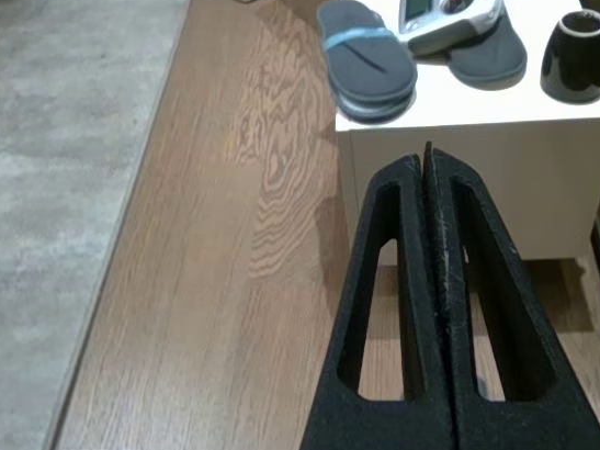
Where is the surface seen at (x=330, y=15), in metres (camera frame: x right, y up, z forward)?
(0.045, 0.320, 1.062)

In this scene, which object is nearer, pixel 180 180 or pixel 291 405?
pixel 291 405

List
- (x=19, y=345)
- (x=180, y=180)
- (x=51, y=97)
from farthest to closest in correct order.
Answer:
1. (x=51, y=97)
2. (x=180, y=180)
3. (x=19, y=345)

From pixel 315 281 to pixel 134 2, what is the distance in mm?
1095

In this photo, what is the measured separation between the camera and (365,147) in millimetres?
955

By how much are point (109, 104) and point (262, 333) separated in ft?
2.464

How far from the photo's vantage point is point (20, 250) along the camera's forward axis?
1.406 meters

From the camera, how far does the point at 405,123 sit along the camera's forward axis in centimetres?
92.9

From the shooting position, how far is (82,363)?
4.013 ft

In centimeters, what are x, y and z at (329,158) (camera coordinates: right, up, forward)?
(6.1, 14.3, 148.0)

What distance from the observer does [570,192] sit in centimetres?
101.1

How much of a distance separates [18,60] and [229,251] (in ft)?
2.925

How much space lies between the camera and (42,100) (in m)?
1.713

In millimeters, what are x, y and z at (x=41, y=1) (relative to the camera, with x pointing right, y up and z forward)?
(-722, 628, 2014)

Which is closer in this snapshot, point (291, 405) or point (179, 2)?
point (291, 405)

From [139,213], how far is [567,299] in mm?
831

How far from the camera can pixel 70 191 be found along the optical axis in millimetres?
1497

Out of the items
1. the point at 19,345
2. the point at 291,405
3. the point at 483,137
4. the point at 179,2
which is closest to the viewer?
the point at 483,137

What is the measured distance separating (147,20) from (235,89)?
408 millimetres

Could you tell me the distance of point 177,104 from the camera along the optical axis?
5.403 ft

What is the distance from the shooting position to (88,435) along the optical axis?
1.138 metres

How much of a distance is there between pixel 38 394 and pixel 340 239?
573 mm

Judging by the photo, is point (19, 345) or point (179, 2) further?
point (179, 2)
